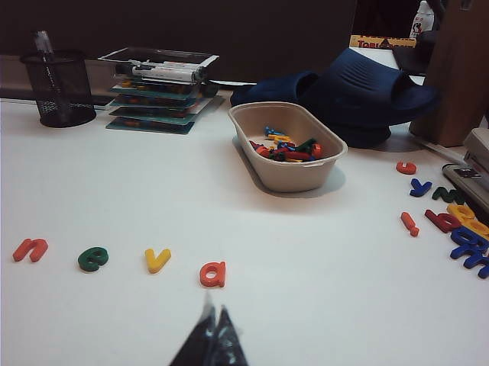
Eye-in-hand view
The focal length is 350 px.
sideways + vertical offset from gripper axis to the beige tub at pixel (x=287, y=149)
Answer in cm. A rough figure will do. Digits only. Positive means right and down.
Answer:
(5, 11)
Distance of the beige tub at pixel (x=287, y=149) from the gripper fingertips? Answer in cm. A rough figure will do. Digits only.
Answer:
36
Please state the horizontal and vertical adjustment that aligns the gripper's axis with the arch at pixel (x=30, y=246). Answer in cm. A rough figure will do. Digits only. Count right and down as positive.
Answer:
(-19, 13)
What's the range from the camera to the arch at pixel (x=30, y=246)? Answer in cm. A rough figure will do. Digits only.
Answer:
31
